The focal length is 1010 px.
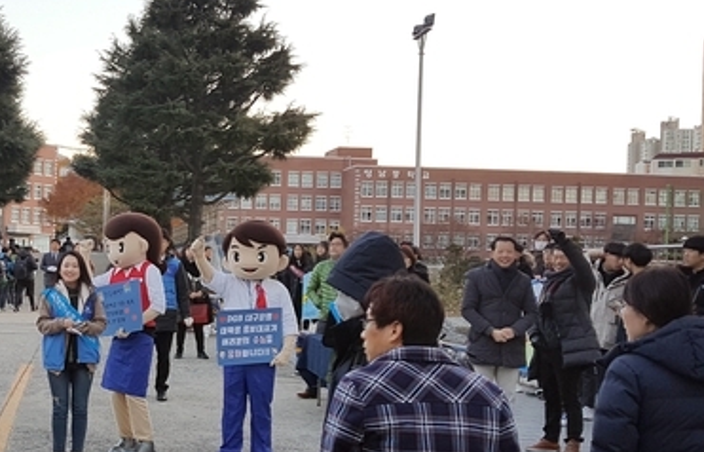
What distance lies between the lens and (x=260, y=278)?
7.89 metres

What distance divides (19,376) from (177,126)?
3000 cm

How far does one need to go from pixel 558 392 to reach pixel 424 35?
18.2 meters

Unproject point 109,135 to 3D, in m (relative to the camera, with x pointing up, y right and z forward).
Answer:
(4.07, -10.94, 44.87)

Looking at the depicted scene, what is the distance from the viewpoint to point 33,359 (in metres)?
15.1

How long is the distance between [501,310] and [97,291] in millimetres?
3425

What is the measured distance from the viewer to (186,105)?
43337mm

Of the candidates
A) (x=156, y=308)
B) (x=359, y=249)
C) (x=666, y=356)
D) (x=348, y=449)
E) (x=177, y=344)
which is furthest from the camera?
(x=177, y=344)

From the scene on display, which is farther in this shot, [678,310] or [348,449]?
[678,310]

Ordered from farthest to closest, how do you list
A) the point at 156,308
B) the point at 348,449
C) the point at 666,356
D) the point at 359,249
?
the point at 156,308 > the point at 359,249 > the point at 666,356 > the point at 348,449

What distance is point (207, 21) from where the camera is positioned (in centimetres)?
4460

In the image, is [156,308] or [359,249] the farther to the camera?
[156,308]

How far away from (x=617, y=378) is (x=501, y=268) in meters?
5.46

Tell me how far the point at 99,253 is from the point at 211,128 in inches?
320

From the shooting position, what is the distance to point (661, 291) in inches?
144

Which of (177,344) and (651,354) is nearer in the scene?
(651,354)

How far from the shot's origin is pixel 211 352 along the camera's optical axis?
17839 mm

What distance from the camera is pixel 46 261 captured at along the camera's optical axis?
2600 cm

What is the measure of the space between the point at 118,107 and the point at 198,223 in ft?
20.3

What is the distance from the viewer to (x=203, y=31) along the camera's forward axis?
44028mm

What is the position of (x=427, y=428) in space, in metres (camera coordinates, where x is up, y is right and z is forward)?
(-0.57, 0.21, 2.82)

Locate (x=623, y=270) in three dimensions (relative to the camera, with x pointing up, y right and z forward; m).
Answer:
(-0.45, 2.69, 10.28)

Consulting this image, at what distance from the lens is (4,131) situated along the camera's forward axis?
1601 inches
